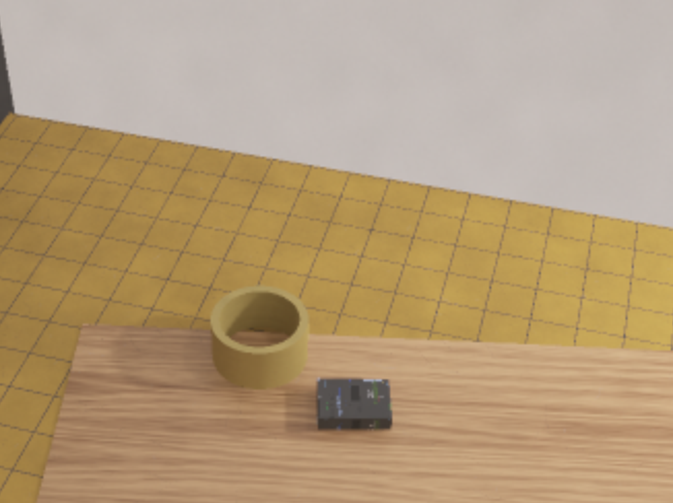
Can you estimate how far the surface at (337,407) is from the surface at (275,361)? 7.1 centimetres
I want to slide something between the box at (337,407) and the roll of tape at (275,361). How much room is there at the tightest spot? 2.6 centimetres
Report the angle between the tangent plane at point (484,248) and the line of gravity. 90°
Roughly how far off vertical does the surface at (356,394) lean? 90°
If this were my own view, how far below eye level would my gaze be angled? 40°
